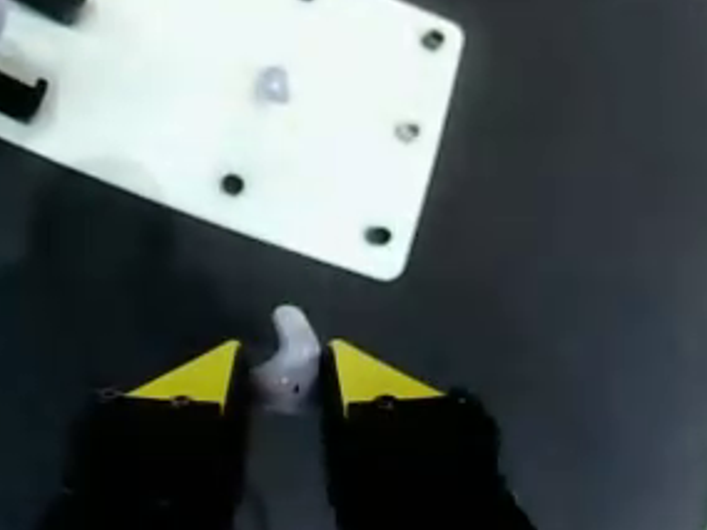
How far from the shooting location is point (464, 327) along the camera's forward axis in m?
0.298

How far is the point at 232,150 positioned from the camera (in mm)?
260

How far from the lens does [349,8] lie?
0.275 m

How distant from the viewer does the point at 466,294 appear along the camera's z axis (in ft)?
0.979

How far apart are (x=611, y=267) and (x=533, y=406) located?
103 mm

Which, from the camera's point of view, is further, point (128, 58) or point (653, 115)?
point (653, 115)

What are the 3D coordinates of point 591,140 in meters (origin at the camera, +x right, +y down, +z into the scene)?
(0.160, -0.076, 0.320)

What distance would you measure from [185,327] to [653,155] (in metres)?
0.329

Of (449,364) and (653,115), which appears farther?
(653,115)

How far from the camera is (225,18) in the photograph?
10.12 inches

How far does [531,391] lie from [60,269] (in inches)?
10.95

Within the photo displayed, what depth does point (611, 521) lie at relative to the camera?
0.329m

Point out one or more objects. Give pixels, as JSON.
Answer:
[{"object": "small white earbud", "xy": [285, 354]}]

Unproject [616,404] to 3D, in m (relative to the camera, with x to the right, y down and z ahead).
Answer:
(0.181, 0.104, 0.326)

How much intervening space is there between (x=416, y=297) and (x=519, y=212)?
0.082m

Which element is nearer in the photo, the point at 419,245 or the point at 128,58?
the point at 128,58

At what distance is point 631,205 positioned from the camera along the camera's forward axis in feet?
1.074

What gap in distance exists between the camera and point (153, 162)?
0.822 ft
